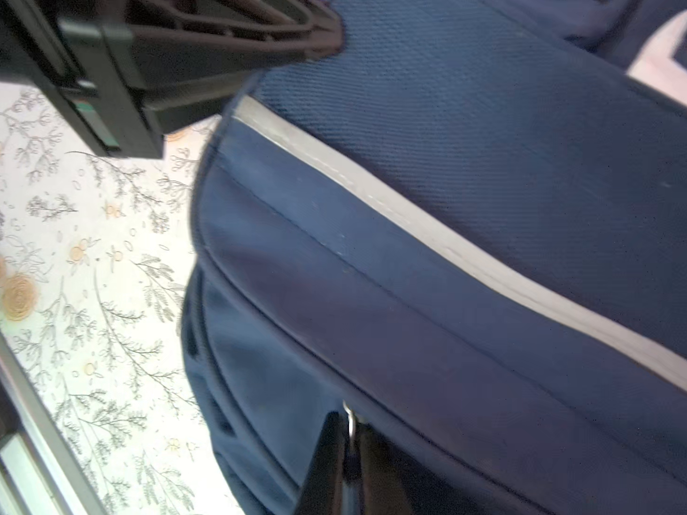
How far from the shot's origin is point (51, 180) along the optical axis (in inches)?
11.68

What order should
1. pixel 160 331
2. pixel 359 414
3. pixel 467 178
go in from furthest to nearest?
pixel 160 331, pixel 467 178, pixel 359 414

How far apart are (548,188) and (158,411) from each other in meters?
0.295

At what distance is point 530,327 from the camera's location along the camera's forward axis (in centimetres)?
9.9

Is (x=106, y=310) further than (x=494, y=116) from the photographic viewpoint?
Yes

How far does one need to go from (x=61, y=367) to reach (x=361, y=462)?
31.7cm

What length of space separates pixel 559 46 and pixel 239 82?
0.123m

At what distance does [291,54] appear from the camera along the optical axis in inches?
4.50

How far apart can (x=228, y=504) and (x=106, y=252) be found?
216 millimetres

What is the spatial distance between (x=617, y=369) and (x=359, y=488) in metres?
0.083

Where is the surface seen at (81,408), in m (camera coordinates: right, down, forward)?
(-0.214, 0.116, 0.267)

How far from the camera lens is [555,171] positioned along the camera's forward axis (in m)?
0.108

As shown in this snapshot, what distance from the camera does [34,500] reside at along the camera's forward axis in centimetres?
26.5

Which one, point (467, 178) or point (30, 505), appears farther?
point (30, 505)

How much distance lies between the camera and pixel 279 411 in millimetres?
108

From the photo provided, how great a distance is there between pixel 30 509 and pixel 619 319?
1.364 feet

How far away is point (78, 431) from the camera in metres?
0.265

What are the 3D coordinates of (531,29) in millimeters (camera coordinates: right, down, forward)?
(74, -84, 121)

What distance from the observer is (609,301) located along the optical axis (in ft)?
0.323

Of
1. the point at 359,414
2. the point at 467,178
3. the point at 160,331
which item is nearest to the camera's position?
the point at 359,414

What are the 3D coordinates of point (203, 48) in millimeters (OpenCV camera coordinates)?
(-43, -60, 97)

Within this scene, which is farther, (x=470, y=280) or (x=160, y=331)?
(x=160, y=331)

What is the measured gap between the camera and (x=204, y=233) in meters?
0.117
